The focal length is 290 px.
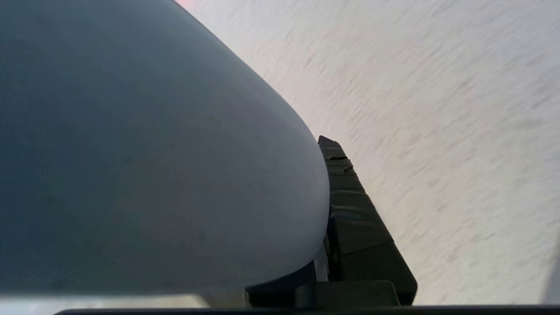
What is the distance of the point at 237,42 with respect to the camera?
0.285 meters

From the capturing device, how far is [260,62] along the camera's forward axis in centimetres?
27.0

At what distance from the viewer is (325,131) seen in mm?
238
